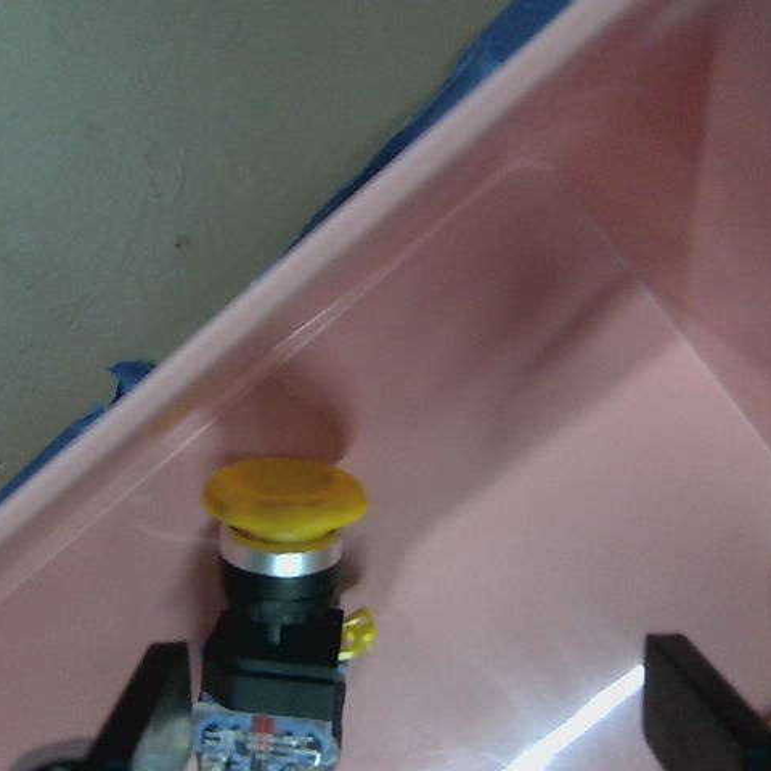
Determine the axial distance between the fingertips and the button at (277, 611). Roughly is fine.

The button at (277, 611) is 1 cm ahead.

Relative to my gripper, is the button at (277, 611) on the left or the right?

It's left for the button at (277, 611).

